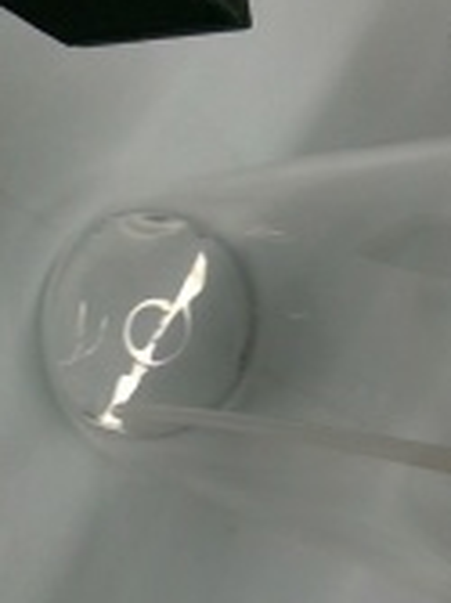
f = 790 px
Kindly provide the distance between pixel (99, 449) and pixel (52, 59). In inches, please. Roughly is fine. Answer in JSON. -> {"result_in": 3}
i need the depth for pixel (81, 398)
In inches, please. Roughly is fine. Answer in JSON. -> {"result_in": 6}
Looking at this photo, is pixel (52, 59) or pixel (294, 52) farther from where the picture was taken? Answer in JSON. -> {"result": "pixel (294, 52)"}
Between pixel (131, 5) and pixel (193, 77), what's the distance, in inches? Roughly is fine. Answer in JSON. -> {"result_in": 4}
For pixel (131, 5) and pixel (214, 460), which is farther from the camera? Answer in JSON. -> {"result": "pixel (214, 460)"}
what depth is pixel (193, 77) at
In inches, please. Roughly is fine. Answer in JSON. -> {"result_in": 7}
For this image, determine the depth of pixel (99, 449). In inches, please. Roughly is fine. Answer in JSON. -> {"result_in": 7}
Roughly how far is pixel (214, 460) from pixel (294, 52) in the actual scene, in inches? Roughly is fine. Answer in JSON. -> {"result_in": 4}
